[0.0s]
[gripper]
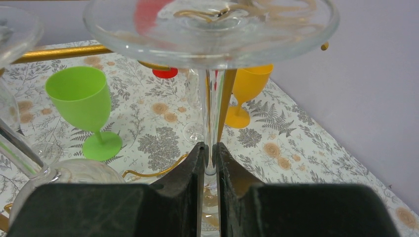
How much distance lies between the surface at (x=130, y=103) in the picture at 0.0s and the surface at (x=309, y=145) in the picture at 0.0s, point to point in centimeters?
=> 45.5 cm
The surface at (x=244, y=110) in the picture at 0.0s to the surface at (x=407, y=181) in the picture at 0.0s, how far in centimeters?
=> 37.8 cm
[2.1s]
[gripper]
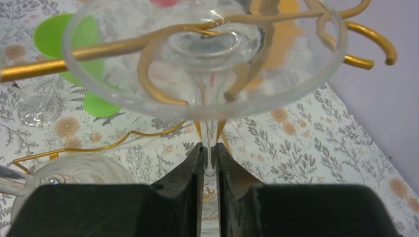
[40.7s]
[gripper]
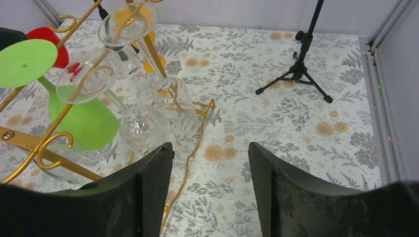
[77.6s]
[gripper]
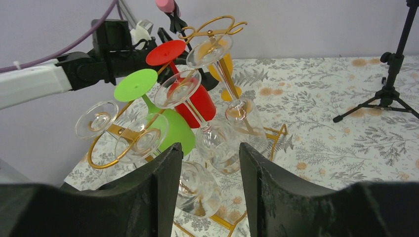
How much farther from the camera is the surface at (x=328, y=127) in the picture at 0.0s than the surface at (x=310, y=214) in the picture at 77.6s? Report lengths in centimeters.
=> 51.3 cm
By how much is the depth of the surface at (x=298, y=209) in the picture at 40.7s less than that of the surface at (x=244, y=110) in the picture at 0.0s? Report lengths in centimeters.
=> 50.3 cm
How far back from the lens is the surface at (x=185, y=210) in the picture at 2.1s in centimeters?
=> 5.7 cm
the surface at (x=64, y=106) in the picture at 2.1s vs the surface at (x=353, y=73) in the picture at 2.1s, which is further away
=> The surface at (x=353, y=73) in the picture at 2.1s
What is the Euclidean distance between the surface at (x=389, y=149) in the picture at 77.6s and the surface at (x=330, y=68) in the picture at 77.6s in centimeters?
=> 31.4 cm
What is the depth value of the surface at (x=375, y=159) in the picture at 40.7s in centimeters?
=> 47.5 cm
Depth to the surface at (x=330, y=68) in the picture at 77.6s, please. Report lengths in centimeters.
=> 67.7 cm
